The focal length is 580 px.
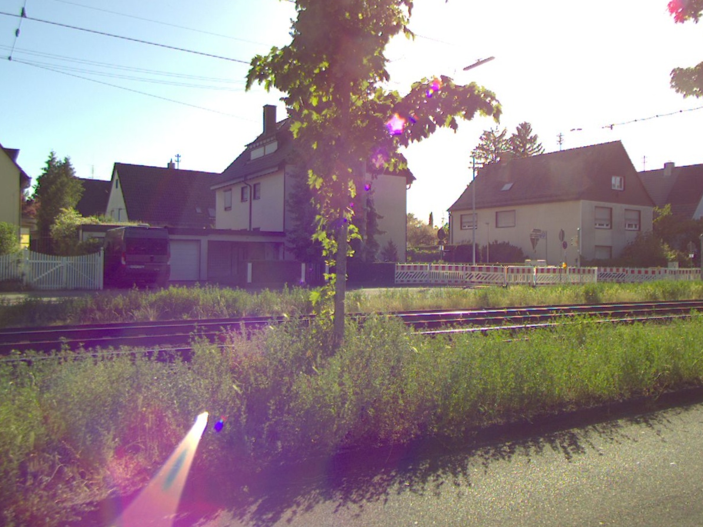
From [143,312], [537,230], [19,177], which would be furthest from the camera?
[537,230]

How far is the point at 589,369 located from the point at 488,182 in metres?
54.1

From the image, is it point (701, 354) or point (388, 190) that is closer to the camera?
point (701, 354)

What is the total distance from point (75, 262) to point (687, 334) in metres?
20.4

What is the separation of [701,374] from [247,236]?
1072 inches

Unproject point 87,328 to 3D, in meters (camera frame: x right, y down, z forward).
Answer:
(-5.23, 1.23, 11.23)

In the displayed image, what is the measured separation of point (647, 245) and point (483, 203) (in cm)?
1436

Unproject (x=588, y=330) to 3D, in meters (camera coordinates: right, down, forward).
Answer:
(3.42, 0.92, 8.62)

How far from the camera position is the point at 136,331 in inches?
435

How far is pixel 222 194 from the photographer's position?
135ft

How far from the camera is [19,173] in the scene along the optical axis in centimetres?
2571

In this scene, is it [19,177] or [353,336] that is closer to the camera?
[353,336]

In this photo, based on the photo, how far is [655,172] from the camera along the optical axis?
63.5 m

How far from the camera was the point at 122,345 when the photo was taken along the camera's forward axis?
9.38 m

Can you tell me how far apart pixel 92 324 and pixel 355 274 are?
18.6 m

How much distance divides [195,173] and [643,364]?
55111mm

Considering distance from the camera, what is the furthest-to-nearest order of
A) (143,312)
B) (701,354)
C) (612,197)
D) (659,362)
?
(612,197) → (143,312) → (701,354) → (659,362)

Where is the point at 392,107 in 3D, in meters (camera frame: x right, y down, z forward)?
(0.40, -1.49, 5.72)

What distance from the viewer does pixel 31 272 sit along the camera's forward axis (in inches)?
822

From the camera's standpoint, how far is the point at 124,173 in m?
52.6

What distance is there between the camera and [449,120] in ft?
18.9

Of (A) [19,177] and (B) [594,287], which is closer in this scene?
(B) [594,287]

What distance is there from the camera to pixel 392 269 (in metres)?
30.1
